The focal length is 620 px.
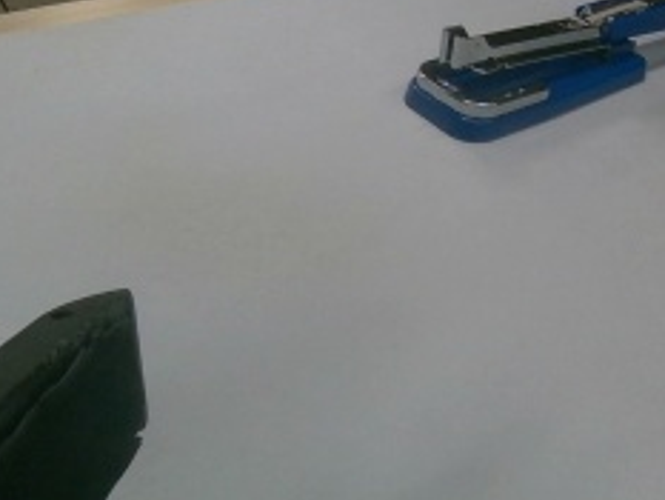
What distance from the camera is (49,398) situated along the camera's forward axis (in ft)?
0.231

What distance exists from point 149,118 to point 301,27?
0.424ft

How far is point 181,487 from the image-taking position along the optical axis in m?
0.158

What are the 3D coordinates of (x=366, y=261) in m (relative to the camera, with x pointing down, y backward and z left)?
(0.004, -0.222, -0.013)

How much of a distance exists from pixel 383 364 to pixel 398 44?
0.775 ft

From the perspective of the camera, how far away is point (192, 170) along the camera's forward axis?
0.265 metres

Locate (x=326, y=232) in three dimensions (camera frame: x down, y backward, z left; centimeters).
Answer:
(-0.6, -23.4, 0.2)

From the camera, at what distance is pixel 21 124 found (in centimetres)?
29.2

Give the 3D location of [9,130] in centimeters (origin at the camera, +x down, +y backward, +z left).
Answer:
(-5.4, -28.9, 14.6)

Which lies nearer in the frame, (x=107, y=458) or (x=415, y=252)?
(x=107, y=458)

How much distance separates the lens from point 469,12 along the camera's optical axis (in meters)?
0.401

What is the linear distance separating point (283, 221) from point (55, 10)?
321 millimetres

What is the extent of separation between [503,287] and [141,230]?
13.4 cm

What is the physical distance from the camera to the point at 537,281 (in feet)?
0.700

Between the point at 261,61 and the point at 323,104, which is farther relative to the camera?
the point at 261,61

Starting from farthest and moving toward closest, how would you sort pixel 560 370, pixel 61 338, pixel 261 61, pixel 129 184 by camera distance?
1. pixel 261 61
2. pixel 129 184
3. pixel 560 370
4. pixel 61 338

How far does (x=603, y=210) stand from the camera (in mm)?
244

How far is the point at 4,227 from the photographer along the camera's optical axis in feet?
0.777

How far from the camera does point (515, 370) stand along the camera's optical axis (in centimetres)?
18.5

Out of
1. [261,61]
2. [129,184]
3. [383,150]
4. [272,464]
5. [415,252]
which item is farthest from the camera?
[261,61]

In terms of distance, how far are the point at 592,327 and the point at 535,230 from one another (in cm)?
5.1

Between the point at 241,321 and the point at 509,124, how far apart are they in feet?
0.530
